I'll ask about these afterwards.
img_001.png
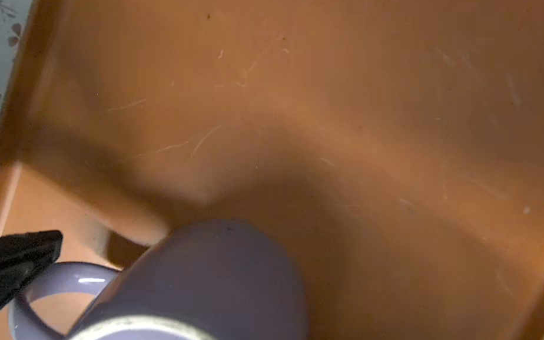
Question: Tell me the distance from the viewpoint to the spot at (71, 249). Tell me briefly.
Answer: Roughly 20.5 cm from the viewpoint.

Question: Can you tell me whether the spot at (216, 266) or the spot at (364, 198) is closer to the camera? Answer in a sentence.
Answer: The nearer one is the spot at (216, 266).

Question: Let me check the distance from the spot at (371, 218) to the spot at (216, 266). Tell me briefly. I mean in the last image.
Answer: About 8.1 cm, straight-line.

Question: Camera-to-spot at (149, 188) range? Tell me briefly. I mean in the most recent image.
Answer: Roughly 19.7 cm.

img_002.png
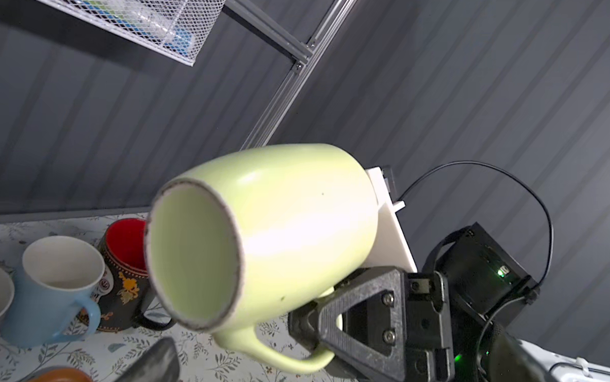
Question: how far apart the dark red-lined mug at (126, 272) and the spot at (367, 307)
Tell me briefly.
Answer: Roughly 37.2 cm.

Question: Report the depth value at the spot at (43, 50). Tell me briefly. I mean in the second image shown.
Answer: Around 47.3 cm.

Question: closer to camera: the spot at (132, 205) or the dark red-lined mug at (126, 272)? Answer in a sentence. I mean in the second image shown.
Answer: That would be the dark red-lined mug at (126, 272).

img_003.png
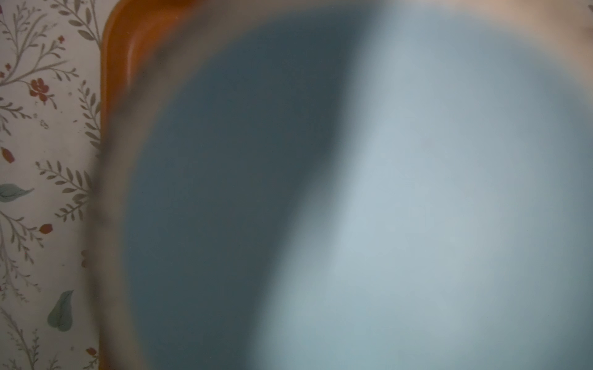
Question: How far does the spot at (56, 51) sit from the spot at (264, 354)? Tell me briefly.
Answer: roughly 19.6 cm

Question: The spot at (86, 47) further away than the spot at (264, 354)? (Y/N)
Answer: Y

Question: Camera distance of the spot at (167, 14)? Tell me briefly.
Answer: Approximately 11.7 cm.

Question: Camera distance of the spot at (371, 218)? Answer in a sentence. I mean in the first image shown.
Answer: It's about 18.5 cm away.

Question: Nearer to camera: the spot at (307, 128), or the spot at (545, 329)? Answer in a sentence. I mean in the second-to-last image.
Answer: The nearer one is the spot at (545, 329).

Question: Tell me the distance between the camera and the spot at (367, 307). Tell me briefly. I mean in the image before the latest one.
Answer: Roughly 23.3 cm from the viewpoint.

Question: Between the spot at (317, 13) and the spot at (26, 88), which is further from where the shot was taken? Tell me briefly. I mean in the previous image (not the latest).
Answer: the spot at (317, 13)

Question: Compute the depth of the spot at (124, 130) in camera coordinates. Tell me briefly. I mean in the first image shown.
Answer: About 19.6 cm from the camera.

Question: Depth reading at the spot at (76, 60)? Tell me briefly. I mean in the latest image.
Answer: Around 12.7 cm.

